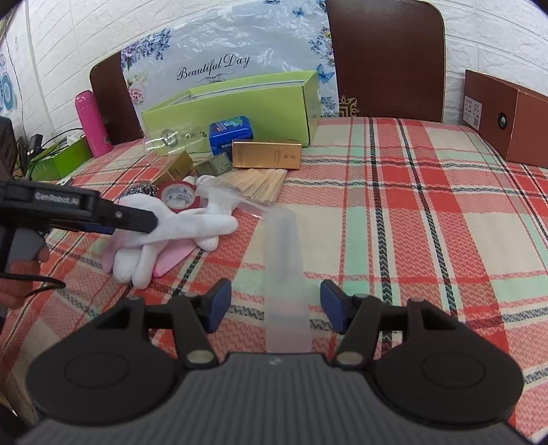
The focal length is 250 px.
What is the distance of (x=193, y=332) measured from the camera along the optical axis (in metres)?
0.07

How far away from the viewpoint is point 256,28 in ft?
1.20

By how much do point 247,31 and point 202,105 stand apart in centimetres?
19.8

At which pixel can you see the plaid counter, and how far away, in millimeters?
[428,240], 188 millimeters

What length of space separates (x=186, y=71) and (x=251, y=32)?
166 mm

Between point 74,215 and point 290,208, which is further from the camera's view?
point 290,208

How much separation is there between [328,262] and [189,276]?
0.11m

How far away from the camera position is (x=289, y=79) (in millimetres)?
413

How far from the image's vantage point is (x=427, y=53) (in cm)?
31.3

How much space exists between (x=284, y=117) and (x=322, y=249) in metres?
0.20

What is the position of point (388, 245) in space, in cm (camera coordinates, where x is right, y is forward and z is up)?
(9.2, 19.3, -1.8)

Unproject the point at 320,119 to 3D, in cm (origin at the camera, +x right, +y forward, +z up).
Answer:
(8.0, 42.5, 18.5)

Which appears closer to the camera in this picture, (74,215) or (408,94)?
(74,215)

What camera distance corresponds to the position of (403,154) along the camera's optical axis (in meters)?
0.30

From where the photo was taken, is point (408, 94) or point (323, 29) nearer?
point (323, 29)

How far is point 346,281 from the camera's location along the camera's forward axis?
175mm

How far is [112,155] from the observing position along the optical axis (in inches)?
20.02

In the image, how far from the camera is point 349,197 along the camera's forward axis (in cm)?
24.9
